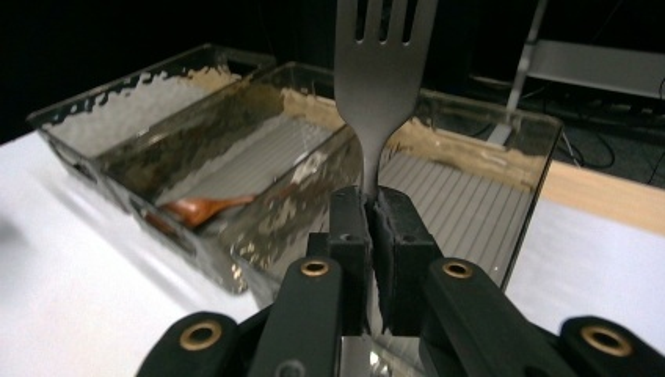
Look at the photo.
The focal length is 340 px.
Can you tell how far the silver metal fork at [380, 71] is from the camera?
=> It's about 8.9 cm away.
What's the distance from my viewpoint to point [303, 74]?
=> It's about 44.1 cm away.
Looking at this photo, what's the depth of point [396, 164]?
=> About 38.7 cm from the camera.
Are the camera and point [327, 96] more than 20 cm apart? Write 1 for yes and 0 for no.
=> 1
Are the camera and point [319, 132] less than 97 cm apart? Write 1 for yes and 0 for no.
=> 1
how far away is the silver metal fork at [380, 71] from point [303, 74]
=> Roughly 37.5 cm in a straight line.
